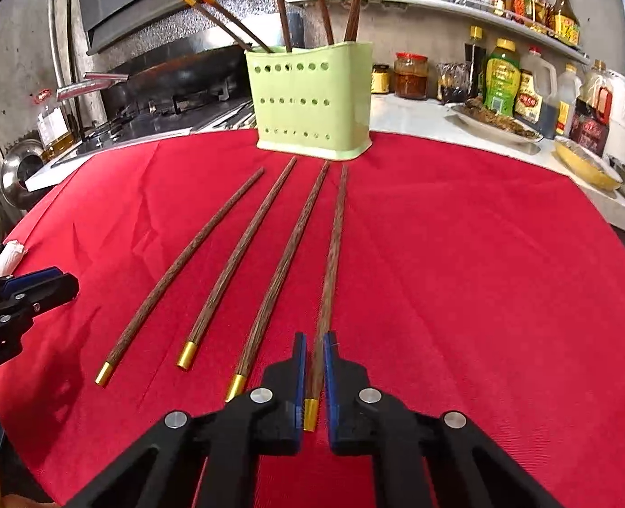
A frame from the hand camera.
The estimated depth of the spot at pixel (115,221) from the camera is 24.6 centimetres.
When the spot at pixel (242,294) and the spot at pixel (126,191) are compared by camera distance, the farther is the spot at pixel (126,191).
Of the spot at pixel (191,285) and the spot at pixel (321,67), the camera is closer to the spot at pixel (191,285).
Going straight from the spot at pixel (223,385) to the spot at pixel (321,67) covers 28.5 centimetres.
